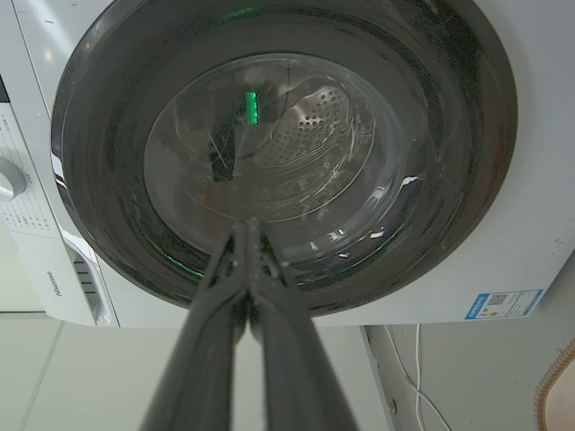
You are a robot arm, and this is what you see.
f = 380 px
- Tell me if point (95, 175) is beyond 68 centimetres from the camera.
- no
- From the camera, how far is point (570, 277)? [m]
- 0.658 metres
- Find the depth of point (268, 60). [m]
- 0.388 metres
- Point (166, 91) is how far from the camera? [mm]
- 351 millimetres
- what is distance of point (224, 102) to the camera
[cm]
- 41.0 centimetres
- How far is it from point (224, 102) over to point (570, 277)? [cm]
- 62.7 centimetres
